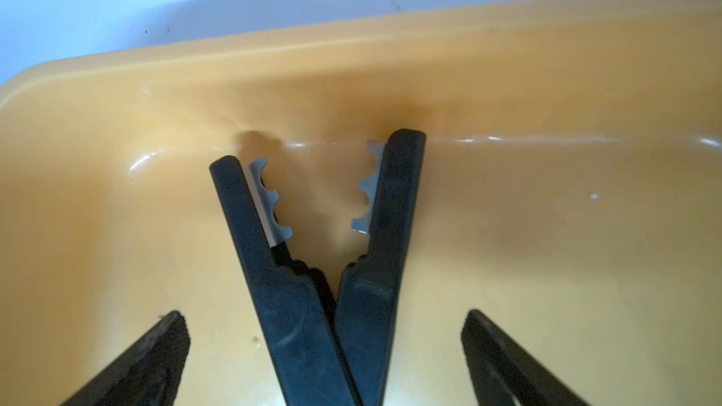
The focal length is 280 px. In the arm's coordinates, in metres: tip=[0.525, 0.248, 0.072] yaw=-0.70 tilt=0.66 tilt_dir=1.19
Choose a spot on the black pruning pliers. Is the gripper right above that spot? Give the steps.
Black pruning pliers: at (273, 290)
Going straight down, the gripper lands at: (341, 300)
Error right in the image ≈ -0.029 m
Error up in the image ≈ 0.003 m
Image right, in the arm's axes = (cos(yaw), sin(yaw)) = (cos(-0.70), sin(-0.70)) = (0.765, -0.644)
Image up, in the arm's axes = (-sin(yaw), cos(yaw)) = (0.644, 0.765)
Move = error right · image right + error up · image up = -0.029 · (0.765, -0.644) + 0.003 · (0.644, 0.765) = (-0.020, 0.021) m
Target = tip + move = (0.525, 0.248) + (-0.020, 0.021) = (0.505, 0.269) m
Length of the move = √((-0.020)² + 0.021²) = 0.029 m
Lined up (within 0.02 m)? 0.029 ≥ 0.02, so no
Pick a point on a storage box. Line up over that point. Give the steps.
Storage box: at (109, 66)
Going straight down, the gripper lands at: (341, 300)
Error right in the image ≈ -0.079 m
Error up in the image ≈ 0.086 m
Image right, in the arm's axes = (cos(yaw), sin(yaw)) = (cos(-0.70), sin(-0.70)) = (0.765, -0.644)
Image up, in the arm's axes = (-sin(yaw), cos(yaw)) = (0.644, 0.765)
Move = error right · image right + error up · image up = -0.079 · (0.765, -0.644) + 0.086 · (0.644, 0.765) = (-0.005, 0.117) m
Target = tip + move = (0.525, 0.248) + (-0.005, 0.117) = (0.520, 0.365) m
Length of the move = √((-0.005)² + 0.117²) = 0.117 m
Lined up before moving (within 0.02 m)? 0.117 ≥ 0.02, so no
